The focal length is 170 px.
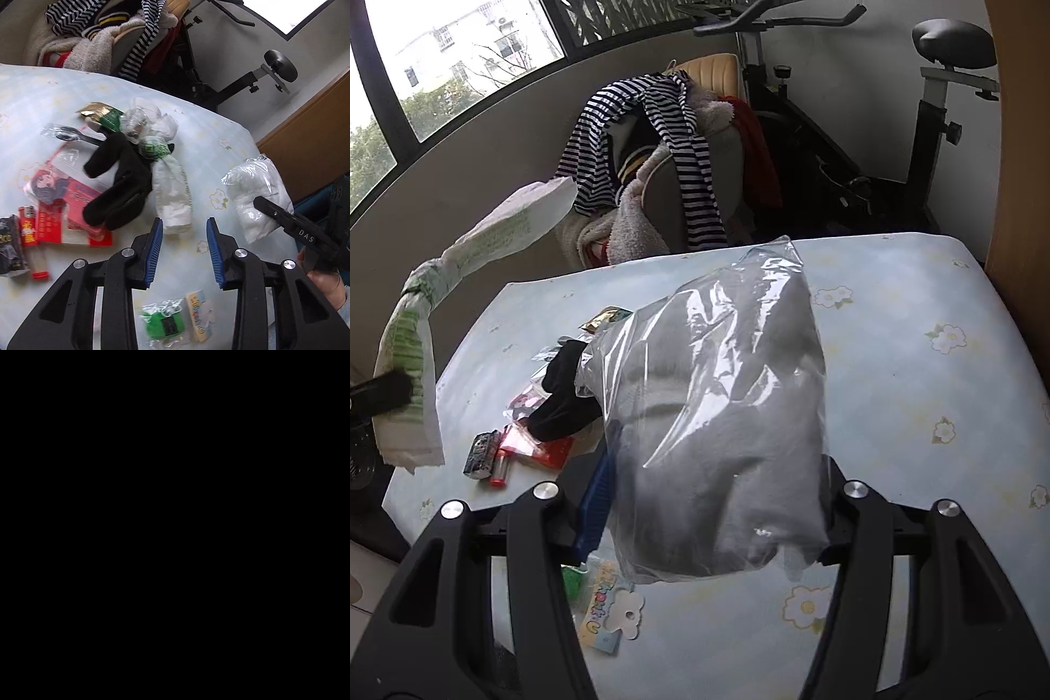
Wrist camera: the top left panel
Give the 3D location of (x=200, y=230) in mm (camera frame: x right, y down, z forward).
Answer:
(39, 84, 240)

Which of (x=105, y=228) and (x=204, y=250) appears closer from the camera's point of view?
(x=105, y=228)

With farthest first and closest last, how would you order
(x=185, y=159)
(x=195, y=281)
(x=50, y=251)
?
(x=185, y=159)
(x=195, y=281)
(x=50, y=251)

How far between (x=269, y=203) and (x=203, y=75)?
1.108 m

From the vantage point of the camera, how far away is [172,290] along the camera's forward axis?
0.174 m

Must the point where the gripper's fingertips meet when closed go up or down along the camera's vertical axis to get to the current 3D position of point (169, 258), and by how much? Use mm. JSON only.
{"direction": "down", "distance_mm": 70}

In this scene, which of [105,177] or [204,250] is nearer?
[105,177]

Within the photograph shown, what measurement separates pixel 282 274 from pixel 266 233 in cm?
17.2

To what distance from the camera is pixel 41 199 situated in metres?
0.129

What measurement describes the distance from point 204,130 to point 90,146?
0.271 metres

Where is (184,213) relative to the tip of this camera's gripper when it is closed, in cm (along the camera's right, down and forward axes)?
(0.4, 0.9, 6.9)

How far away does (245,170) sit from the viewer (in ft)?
0.710

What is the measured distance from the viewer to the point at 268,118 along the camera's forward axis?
3.020 ft

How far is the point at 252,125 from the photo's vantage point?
102.7 centimetres

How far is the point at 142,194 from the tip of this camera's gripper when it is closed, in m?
0.060

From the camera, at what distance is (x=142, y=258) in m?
0.072

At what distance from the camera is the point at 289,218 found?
0.527 feet

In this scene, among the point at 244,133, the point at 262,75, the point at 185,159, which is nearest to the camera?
the point at 185,159

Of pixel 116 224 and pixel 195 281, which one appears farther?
pixel 195 281

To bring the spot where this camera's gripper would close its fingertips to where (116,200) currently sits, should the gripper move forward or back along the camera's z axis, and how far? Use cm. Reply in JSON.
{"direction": "forward", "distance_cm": 2.6}

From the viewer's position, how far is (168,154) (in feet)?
0.677

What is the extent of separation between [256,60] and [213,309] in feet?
3.863

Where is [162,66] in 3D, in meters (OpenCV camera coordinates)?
(-0.077, -0.602, 0.779)

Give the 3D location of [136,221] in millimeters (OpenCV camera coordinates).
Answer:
(-49, 59, 203)

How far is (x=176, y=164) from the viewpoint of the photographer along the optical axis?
204 millimetres

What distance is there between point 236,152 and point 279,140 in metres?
0.239

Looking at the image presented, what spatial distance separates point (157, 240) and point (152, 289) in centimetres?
12.4
